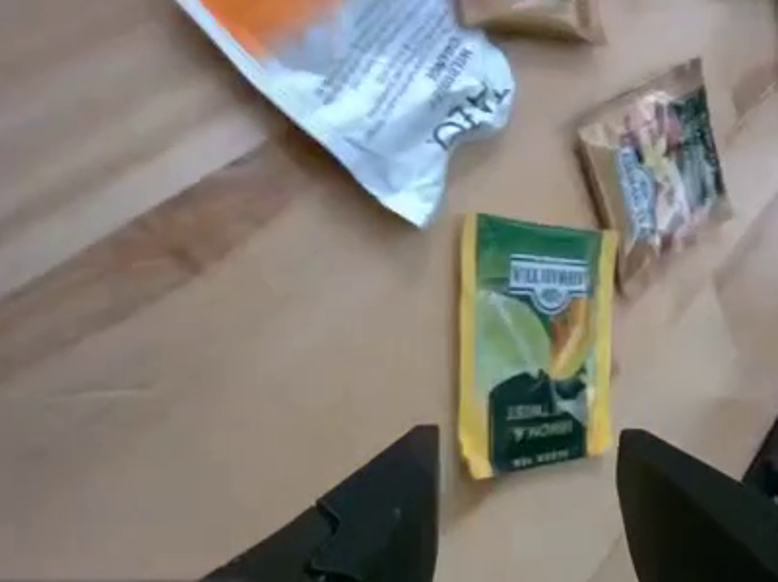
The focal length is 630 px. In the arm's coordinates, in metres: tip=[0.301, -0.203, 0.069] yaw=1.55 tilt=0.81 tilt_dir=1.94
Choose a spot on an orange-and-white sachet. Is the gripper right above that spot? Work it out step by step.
Orange-and-white sachet: at (359, 74)
Where the gripper would land: (341, 414)
Offset right in the image ~ 0.003 m
Offset up in the image ~ 0.082 m
Image right, in the arm's axes = (cos(yaw), sin(yaw)) = (cos(1.55), sin(1.55)) = (0.021, 1.000)
Image up, in the arm's axes = (-sin(yaw), cos(yaw)) = (-1.000, 0.021)
Move = offset right * image right + offset up * image up = 0.003 * (0.021, 1.000) + 0.082 * (-1.000, 0.021) = (-0.082, 0.005) m
Goal = tip + move = (0.301, -0.203) + (-0.082, 0.005) = (0.219, -0.198) m
Distance to move = sqrt((-0.082)**2 + 0.005**2) = 0.082 m
Lined up (within 0.02 m)? 0.082 >= 0.02, so no
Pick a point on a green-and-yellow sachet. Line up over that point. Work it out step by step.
Green-and-yellow sachet: at (534, 346)
Where the gripper would land: (341, 414)
Offset right in the image ~ 0.064 m
Offset up in the image ~ 0.014 m
Image right, in the arm's axes = (cos(yaw), sin(yaw)) = (cos(1.55), sin(1.55)) = (0.021, 1.000)
Image up, in the arm's axes = (-sin(yaw), cos(yaw)) = (-1.000, 0.021)
Move = offset right * image right + offset up * image up = 0.064 * (0.021, 1.000) + 0.014 * (-1.000, 0.021) = (-0.013, 0.064) m
Goal = tip + move = (0.301, -0.203) + (-0.013, 0.064) = (0.288, -0.139) m
Distance to move = sqrt((-0.013)**2 + 0.064**2) = 0.065 m
Lined up already (within 0.02 m)? 0.065 >= 0.02, so no
